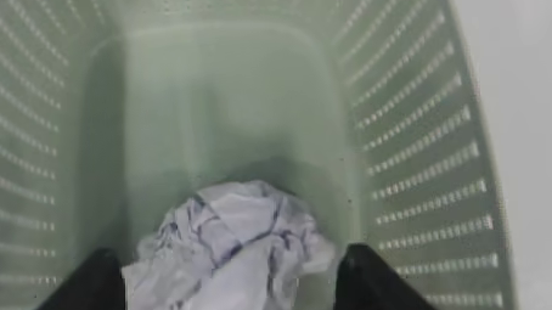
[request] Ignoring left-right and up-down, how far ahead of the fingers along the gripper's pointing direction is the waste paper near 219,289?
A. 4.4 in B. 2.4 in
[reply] B.
